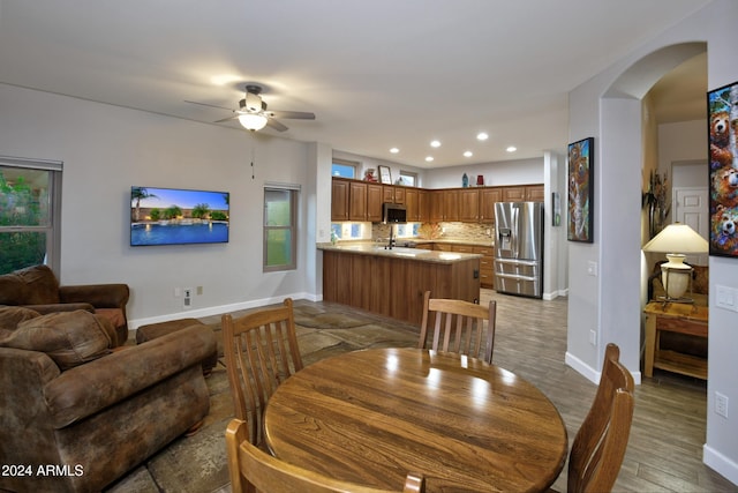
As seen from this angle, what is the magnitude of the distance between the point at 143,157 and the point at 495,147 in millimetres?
5457

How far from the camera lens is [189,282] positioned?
502 centimetres

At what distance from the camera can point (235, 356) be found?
1566 millimetres

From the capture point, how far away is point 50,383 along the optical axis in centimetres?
162

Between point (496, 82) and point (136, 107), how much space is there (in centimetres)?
413

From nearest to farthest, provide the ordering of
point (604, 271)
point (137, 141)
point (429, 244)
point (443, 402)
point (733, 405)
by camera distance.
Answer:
point (443, 402) → point (733, 405) → point (604, 271) → point (137, 141) → point (429, 244)

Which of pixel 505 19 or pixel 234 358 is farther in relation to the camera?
pixel 505 19

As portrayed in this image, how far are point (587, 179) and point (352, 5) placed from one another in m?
2.46

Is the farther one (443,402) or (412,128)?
(412,128)

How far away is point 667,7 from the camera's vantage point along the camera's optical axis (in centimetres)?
226

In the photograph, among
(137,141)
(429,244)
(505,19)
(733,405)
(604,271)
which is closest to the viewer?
(733,405)

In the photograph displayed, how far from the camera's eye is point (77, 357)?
1.78 m

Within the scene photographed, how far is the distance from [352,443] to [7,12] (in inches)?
135

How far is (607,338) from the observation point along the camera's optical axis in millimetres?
3162

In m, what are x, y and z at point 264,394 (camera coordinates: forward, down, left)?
(1.66, 0.68, 0.48)

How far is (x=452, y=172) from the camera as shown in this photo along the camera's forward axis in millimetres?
8883

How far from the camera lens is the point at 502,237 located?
726 centimetres

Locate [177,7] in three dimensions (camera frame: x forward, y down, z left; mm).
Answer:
(2318, -1534, 1234)

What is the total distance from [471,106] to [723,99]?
2.44 m

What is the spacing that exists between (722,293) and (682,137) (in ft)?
12.0

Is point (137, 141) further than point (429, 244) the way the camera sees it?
No

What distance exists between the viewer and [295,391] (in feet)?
4.51

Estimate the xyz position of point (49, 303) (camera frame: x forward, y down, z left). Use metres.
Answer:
(3.52, 0.55, 3.12)
